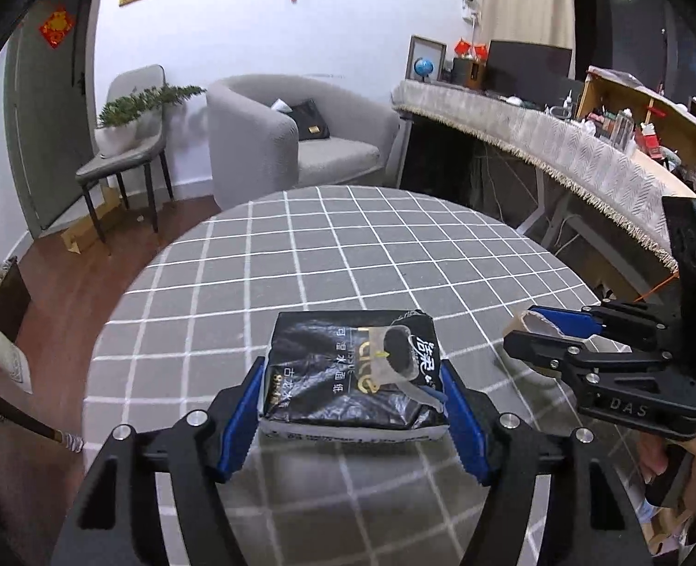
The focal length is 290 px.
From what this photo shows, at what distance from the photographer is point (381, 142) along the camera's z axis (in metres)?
1.123

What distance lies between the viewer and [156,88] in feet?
2.927

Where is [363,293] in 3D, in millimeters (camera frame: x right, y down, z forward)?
(12, 8, 213)

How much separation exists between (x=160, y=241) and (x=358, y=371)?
1.326 m

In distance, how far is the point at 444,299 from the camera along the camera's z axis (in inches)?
8.52

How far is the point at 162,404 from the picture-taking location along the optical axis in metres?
0.126

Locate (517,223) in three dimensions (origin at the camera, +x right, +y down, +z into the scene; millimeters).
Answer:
(865, -311, 1246)

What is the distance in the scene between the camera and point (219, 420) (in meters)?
0.072

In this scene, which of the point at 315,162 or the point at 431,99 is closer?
the point at 315,162

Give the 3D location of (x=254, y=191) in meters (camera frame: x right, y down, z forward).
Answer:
(-0.311, -0.302, 0.875)

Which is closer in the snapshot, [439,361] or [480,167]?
[439,361]

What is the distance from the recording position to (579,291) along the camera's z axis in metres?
0.249

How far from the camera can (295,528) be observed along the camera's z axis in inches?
3.59

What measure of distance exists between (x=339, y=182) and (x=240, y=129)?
0.411 m

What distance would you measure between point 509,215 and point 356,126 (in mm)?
901

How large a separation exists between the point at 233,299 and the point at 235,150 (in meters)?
0.832

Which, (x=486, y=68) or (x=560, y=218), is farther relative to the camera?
(x=486, y=68)

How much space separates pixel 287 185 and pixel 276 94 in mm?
680

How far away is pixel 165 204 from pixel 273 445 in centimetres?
166.4

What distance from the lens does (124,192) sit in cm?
116.9

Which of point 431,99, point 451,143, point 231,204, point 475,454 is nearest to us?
point 475,454

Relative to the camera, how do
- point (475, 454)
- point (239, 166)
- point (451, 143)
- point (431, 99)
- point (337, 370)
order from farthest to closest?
point (451, 143) > point (431, 99) > point (239, 166) > point (337, 370) > point (475, 454)

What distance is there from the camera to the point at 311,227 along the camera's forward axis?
27.5cm
